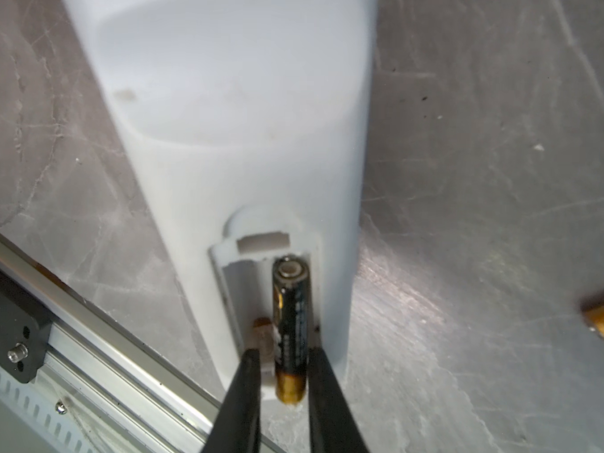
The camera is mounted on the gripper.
### A person faces the camera. To push the aluminium rail at (94, 350) toward the white remote control at (224, 71), which way should they slide it, their right or left?
left

### Wiping the photo from its left edge toward its right edge, which gets reached sooner, the aluminium rail at (94, 350) or the white remote control at (224, 71)?
the aluminium rail

### Is it false that the white remote control at (224, 71) is closer to the camera than the aluminium rail at (94, 350)?
no

### Suppose we store range-from-camera for the aluminium rail at (94, 350) and the white remote control at (224, 71). Which gets the maximum of the two ranges, the white remote control at (224, 71) or the aluminium rail at (94, 350)?
the aluminium rail

